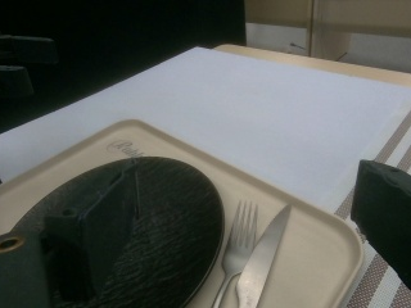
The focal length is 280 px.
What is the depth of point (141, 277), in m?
0.224
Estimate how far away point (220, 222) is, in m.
0.247
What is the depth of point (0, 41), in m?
0.271
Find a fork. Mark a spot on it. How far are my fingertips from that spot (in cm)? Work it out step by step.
Where the fingertips would meet: pixel (241, 170), depth ≈ 11.2 cm
Fork: pixel (236, 241), depth ≈ 25.0 cm
Ahead = object depth - fingertip depth = 25.0 - 11.2 = 13.8 cm
Right of the fingertips ≈ 0.7 cm
Down from the fingertips ≈ 7.2 cm
Distance = √(ahead² + right² + down²) = √(13.8² + 0.7² + 7.2²) = 15.6 cm
